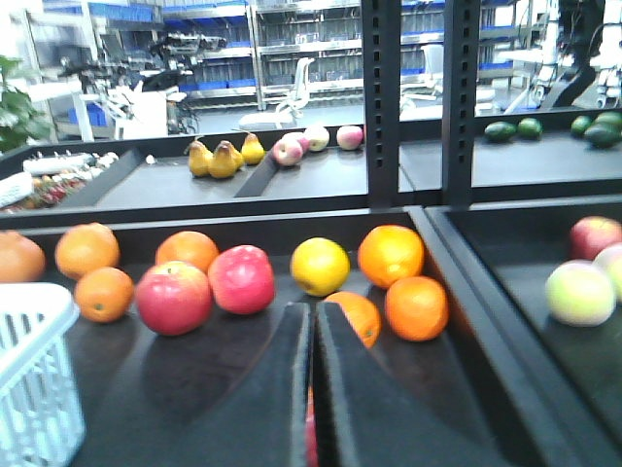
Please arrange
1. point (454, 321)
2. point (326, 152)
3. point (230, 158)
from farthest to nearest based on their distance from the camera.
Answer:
1. point (326, 152)
2. point (230, 158)
3. point (454, 321)

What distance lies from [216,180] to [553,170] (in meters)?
0.845

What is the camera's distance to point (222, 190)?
122.0 centimetres

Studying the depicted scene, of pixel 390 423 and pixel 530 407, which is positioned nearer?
pixel 390 423

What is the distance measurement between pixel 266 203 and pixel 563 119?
1075 mm

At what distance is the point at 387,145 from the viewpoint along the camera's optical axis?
79.6 centimetres

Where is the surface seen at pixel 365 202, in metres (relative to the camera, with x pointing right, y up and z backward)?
(0.108, 0.031, -0.906)

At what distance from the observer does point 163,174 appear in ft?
4.596

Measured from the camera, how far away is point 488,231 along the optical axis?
79.3 centimetres

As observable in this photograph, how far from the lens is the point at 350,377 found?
8.1 cm

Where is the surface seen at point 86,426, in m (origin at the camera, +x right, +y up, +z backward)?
(-0.223, -0.209, -0.492)

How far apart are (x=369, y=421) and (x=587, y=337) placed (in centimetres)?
60.4

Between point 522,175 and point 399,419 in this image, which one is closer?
point 399,419

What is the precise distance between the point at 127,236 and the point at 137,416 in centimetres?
40.0

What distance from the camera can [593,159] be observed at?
4.017 ft

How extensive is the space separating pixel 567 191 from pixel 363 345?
2.969ft

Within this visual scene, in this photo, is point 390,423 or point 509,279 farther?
point 509,279

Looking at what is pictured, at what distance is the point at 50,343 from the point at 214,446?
393 millimetres

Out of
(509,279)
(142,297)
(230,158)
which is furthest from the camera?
(230,158)

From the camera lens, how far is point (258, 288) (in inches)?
24.60

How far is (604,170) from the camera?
1.131 meters

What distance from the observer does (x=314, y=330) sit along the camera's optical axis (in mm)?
109

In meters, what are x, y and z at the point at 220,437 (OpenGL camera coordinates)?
(-0.011, -0.028, -0.063)
